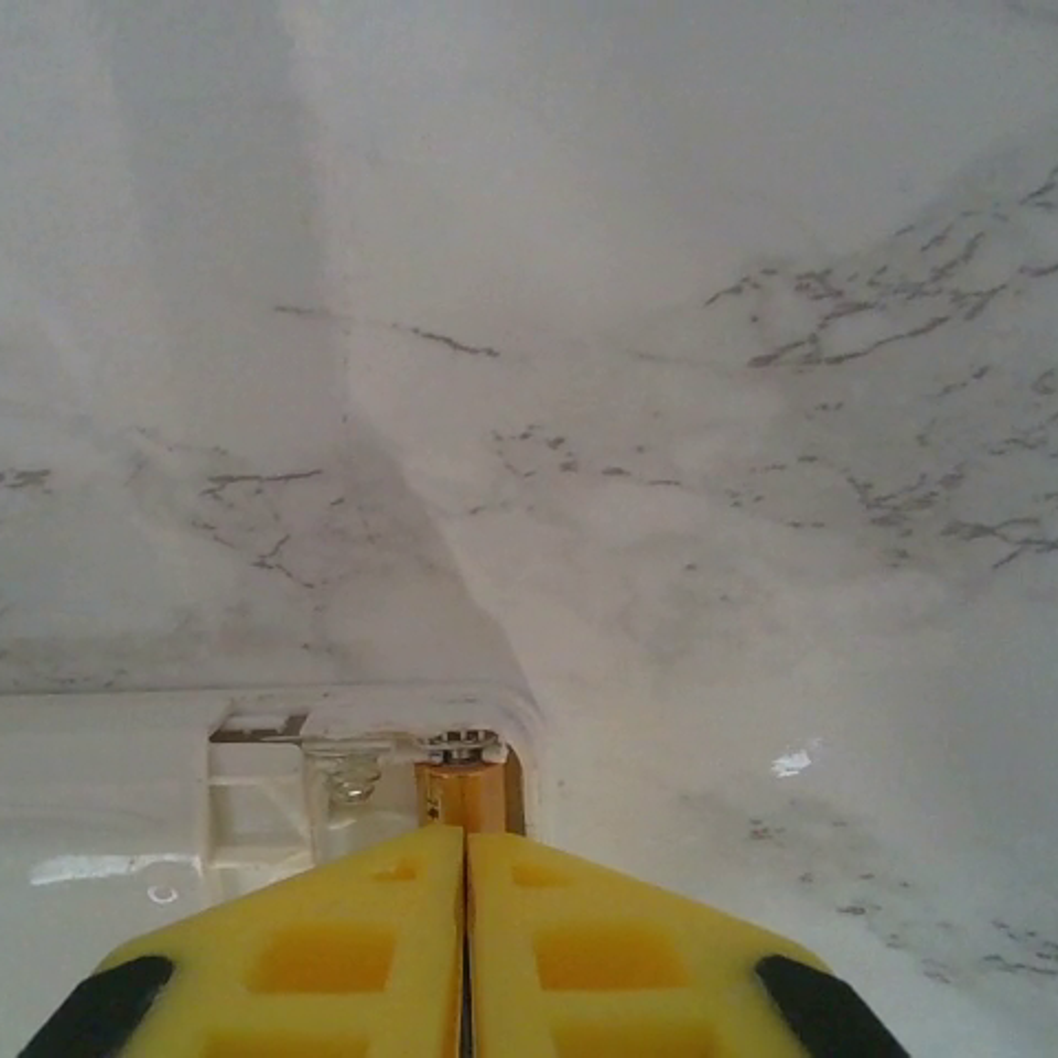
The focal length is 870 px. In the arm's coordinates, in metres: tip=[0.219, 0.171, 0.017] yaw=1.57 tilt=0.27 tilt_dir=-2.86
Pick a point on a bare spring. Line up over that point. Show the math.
Bare spring: at (336, 772)
Spot straight below the gripper: (476, 815)
Gap right in the image: about -0.015 m
Gap up in the image: about 0.010 m
Image right, in the arm's axes = (cos(yaw), sin(yaw)) = (cos(1.57), sin(1.57)) = (0.001, 1.000)
Image up, in the arm's axes = (-sin(yaw), cos(yaw)) = (-1.000, 0.001)
Move = gap right * image right + gap up * image up = -0.015 * (0.001, 1.000) + 0.010 * (-1.000, 0.001) = (-0.010, -0.015) m
Goal = tip + move = (0.219, 0.171) + (-0.010, -0.015) = (0.209, 0.156) m
Length of the move = sqrt((-0.010)^2 + (-0.015)^2) = 0.018 m
Already lined up (within 0.02 m)? 0.018 < 0.02, so yes
